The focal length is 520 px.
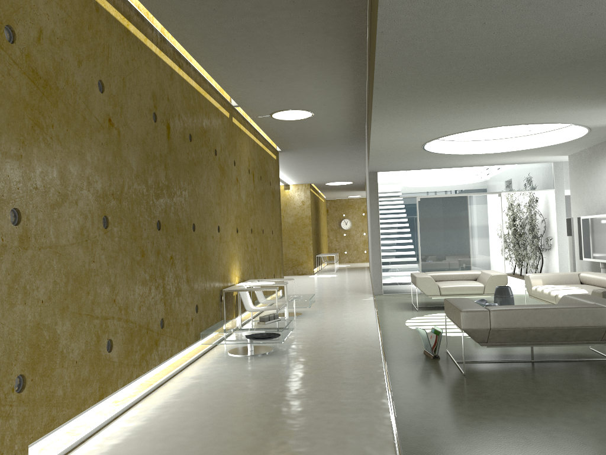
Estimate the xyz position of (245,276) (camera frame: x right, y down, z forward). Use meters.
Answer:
(-0.90, 0.76, 8.20)

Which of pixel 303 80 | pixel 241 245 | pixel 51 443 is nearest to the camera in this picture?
pixel 51 443

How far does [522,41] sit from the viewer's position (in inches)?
157

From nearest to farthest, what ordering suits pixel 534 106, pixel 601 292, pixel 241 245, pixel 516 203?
1. pixel 601 292
2. pixel 534 106
3. pixel 241 245
4. pixel 516 203

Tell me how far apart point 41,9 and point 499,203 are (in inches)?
392

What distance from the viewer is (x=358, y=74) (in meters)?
6.59

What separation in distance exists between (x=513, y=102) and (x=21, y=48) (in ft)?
16.1

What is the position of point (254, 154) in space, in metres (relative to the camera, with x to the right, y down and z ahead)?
(-0.86, -1.28, 9.29)

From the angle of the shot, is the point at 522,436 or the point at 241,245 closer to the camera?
the point at 522,436

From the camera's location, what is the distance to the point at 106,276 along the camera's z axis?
3.81 metres

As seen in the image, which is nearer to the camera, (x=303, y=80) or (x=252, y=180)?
(x=303, y=80)

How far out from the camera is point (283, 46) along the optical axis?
5.52 meters

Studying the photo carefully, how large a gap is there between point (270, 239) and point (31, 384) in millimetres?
7652

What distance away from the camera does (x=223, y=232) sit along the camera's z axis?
7.07m

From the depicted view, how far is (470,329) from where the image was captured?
4.64 m

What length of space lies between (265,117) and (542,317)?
5.50m

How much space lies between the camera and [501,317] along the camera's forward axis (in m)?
4.61

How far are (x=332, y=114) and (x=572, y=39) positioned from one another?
16.1 feet

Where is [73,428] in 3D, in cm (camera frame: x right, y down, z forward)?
(-147, 128, 337)

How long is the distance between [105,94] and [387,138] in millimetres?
4664

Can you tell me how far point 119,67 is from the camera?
4171 millimetres

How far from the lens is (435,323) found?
7479 millimetres

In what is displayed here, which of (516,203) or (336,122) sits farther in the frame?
(516,203)
